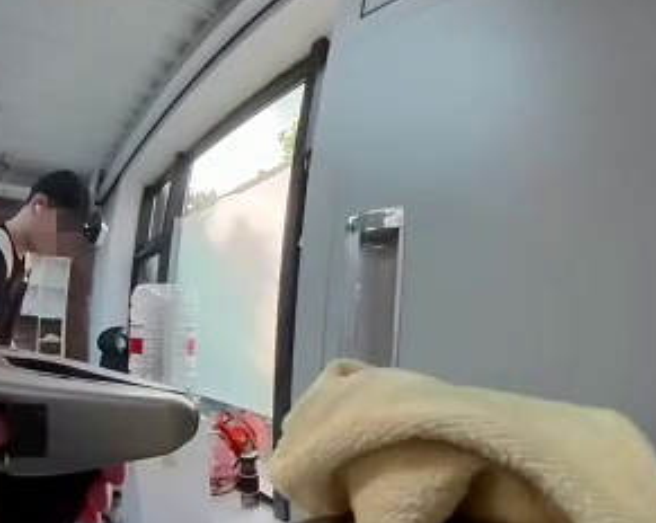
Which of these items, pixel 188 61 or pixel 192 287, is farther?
pixel 192 287

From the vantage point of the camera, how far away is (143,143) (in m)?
2.794

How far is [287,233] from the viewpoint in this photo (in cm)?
141.1

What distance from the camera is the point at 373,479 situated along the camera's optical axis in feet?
0.238

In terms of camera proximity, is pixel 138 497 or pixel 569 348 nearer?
pixel 569 348

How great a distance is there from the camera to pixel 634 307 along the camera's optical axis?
3.60 inches

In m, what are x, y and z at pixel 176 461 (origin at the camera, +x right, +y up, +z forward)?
(-0.571, -0.676, 1.068)

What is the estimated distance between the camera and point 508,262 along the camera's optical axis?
0.434ft

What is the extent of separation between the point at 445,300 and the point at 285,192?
155.7cm

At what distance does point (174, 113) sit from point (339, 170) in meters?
2.487

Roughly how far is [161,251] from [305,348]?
9.495 ft

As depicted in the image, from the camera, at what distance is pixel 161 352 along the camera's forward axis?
1.186m

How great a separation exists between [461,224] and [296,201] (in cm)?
130.4

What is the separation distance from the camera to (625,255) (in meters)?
0.098

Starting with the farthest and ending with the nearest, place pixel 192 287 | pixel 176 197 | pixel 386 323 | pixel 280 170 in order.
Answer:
pixel 176 197, pixel 192 287, pixel 280 170, pixel 386 323

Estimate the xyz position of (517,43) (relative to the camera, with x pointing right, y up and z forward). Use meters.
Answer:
(0.091, 0.118, 0.153)

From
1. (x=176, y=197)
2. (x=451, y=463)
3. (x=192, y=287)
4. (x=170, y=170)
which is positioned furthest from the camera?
(x=170, y=170)

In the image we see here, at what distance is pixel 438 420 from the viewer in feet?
0.244

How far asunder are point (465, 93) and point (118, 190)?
3823 mm

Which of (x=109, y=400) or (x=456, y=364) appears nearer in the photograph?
(x=109, y=400)

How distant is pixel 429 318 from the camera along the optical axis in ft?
0.507

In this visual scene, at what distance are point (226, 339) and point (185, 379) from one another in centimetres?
64.4

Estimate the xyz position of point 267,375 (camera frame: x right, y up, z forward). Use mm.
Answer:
(-295, -516, 1537)
